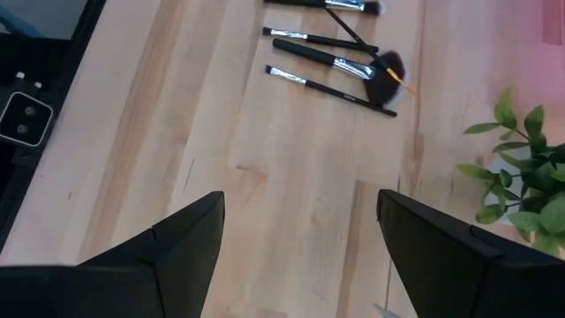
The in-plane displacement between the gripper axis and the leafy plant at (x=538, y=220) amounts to 16.2 cm to the right and 5.1 cm down.
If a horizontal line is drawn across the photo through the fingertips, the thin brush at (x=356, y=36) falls above it.
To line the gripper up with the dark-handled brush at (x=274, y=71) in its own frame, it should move 1.9 cm to the left and 3.3 cm up.
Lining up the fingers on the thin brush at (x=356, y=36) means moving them 7.3 cm to the right and 6.9 cm up.
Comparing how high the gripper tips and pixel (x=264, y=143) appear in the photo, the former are lower.
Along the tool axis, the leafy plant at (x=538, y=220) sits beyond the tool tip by 6.9 cm.
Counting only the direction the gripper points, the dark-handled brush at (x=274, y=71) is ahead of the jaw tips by 23.5 cm.
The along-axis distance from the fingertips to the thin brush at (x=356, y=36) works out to 25.5 cm.
